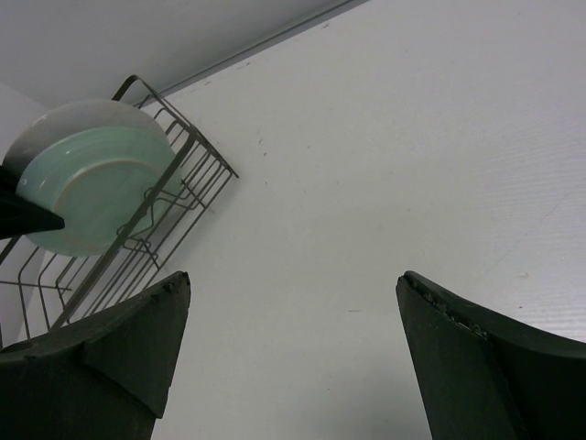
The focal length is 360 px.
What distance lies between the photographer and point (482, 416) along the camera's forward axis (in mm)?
81

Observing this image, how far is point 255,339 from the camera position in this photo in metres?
0.40

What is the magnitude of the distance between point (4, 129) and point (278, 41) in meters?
0.67

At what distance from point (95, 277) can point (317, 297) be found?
0.27 meters

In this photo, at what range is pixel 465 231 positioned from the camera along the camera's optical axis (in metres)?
0.32

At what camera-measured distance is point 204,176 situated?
54.6 cm

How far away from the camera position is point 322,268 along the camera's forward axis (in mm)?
385

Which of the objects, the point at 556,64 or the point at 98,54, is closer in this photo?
the point at 556,64

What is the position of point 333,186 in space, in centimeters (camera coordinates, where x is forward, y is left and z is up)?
(41.6, -4.2, 4.1)

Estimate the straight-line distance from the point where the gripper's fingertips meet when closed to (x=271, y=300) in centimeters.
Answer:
26.6

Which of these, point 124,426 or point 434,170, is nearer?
point 124,426

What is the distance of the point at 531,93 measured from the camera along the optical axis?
1.094ft

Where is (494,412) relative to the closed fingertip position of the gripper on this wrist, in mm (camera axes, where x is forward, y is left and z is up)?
(-73, -44, -17)

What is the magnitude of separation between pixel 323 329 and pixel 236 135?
1.055ft

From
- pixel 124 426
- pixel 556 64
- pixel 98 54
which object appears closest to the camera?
pixel 124 426

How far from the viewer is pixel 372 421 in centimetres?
30.7

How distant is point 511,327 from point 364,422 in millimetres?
269

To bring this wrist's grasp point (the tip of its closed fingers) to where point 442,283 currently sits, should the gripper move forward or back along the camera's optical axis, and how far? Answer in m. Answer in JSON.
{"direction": "forward", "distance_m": 0.168}

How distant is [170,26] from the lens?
2.112 ft

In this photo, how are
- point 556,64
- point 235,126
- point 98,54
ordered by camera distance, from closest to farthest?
point 556,64, point 235,126, point 98,54

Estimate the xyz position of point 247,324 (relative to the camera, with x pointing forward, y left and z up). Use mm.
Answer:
(411, 57, -117)

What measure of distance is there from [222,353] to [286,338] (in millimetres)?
87

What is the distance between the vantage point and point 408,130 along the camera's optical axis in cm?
38.9

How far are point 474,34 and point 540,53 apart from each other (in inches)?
2.92

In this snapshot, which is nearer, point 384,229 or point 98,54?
point 384,229

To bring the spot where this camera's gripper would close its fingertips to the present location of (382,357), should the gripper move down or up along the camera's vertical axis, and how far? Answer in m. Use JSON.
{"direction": "down", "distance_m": 0.097}

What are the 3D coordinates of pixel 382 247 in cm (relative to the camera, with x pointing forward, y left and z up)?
(35.8, -8.4, -2.5)
